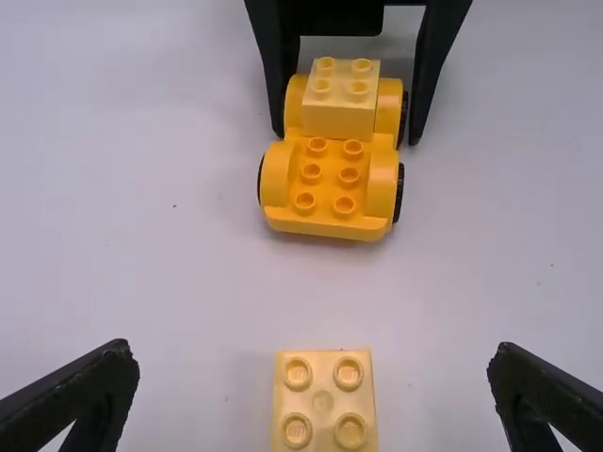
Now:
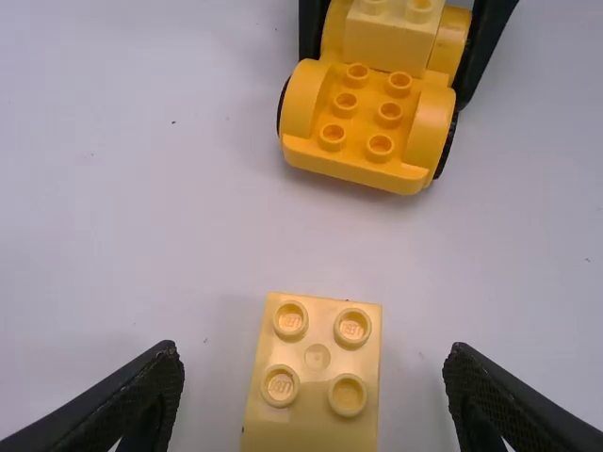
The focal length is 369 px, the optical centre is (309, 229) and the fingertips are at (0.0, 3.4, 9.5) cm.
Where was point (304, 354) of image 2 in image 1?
[312, 400]
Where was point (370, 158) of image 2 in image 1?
[338, 216]
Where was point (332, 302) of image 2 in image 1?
[329, 353]
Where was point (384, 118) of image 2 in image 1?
[344, 181]
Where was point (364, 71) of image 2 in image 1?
[322, 143]
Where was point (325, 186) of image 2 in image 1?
[305, 242]
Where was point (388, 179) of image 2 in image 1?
[355, 231]
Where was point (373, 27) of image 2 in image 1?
[324, 109]
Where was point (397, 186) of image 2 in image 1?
[363, 236]
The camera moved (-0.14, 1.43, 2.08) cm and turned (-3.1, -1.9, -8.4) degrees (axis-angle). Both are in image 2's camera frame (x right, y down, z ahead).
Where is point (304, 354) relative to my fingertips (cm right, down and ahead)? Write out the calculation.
Match in image 1: (312, 400)
Lens distortion: small
With the camera's turn undone = (312, 400) rotated by (3.1, 1.9, 8.4) degrees = (301, 376)
Parallax in y = 376 - 354 = 22 px
Pixels from centre = 376 - 229 = 147 px
Depth = (focal length * move down - pixels from centre * move ahead) / parallax = (369 * 1.43 - 147 * 2.08) / 22 = (527.67 - 305.76) / 22 = 221.91 / 22 = 10.1 cm
Right of the camera = (x - centre x) * depth / focal length = (304 - 309) * 10.1 / 369 = -0.1 cm
Down from the camera = (y - centre y) * depth / focal length = (354 - 229) * 10.1 / 369 = 3.4 cm
Offset = (right, down, depth) - fingertips = (-0.1, 3.4, 10.1) - (0.0, 3.4, 9.5) = (-0.1, 0.0, 0.6) cm
Between the fingers? maybe
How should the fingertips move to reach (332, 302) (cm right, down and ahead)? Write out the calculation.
Match in image 1: (329, 353)
Lens distortion: small
With the camera's turn undone = (329, 353) rotated by (3.1, 1.9, 8.4) degrees = (324, 334)
Parallax in y = 334 - 302 = 32 px
Pixels from centre = 334 - 229 = 105 px
Depth = (focal length * move down - pixels from centre * move ahead) / parallax = (369 * 1.43 - 105 * 2.08) / 32 = (527.67 - 218.4) / 32 = 309.27 / 32 = 9.7 cm
Right of the camera = (x - centre x) * depth / focal length = (332 - 309) * 9.7 / 369 = 0.6 cm
Down from the camera = (y - centre y) * depth / focal length = (302 - 229) * 9.7 / 369 = 1.9 cm
Offset = (right, down, depth) - fingertips = (0.6, 1.9, 9.7) - (0.0, 3.4, 9.5) = (0.6, -1.5, 0.2) cm
Between the fingers? maybe
